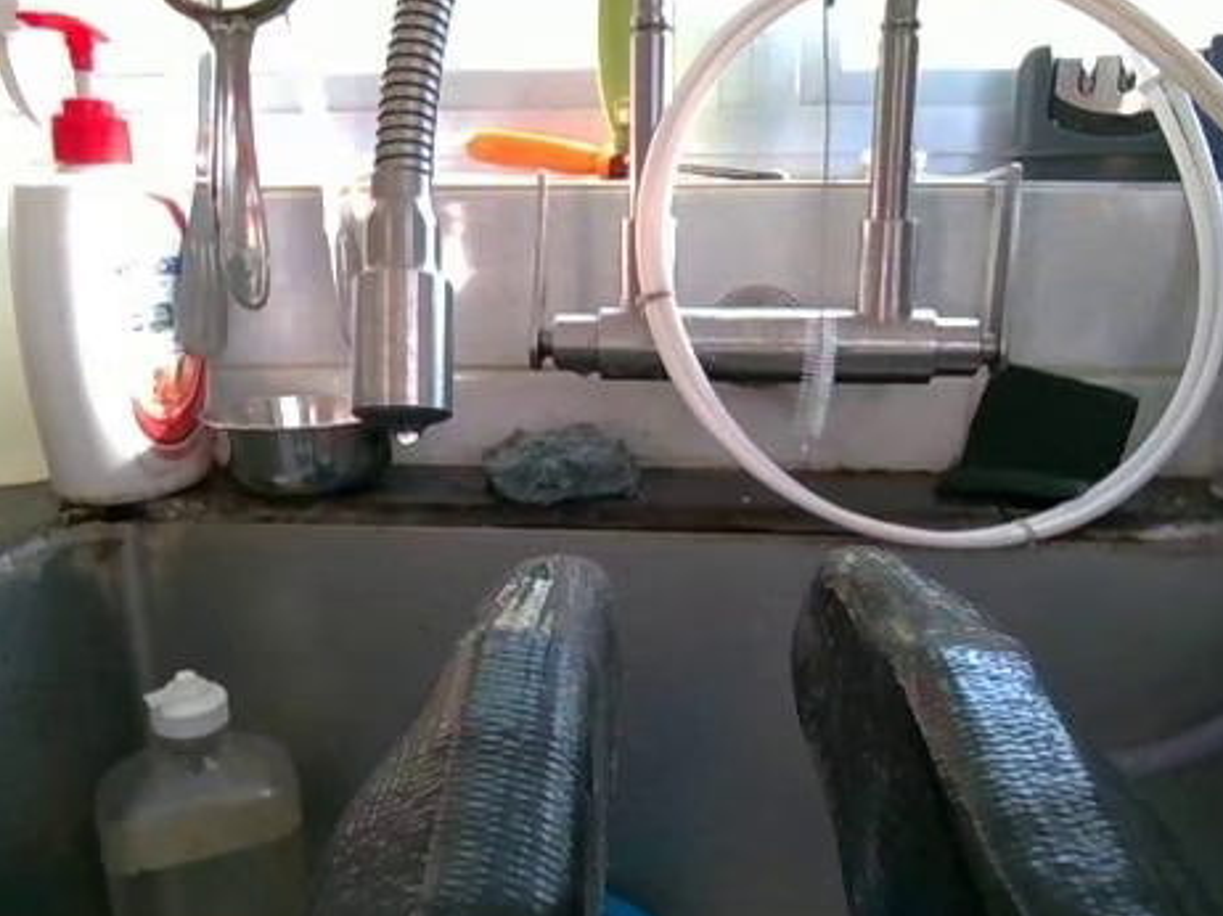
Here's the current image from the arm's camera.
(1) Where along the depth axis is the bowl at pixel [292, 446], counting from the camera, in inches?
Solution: 17.6 inches
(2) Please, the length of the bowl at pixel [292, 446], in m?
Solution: 0.071 meters
